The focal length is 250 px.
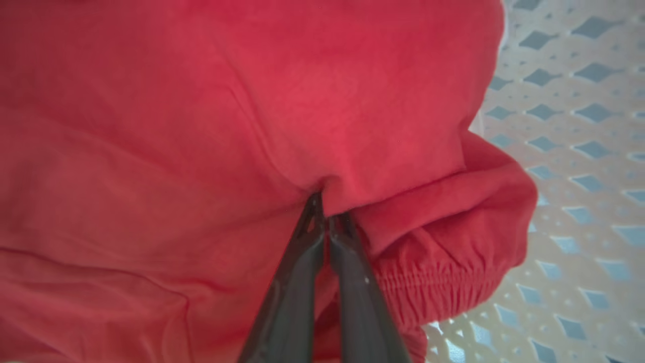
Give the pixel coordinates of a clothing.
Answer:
[251,100]

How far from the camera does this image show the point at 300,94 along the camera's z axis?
0.089 meters
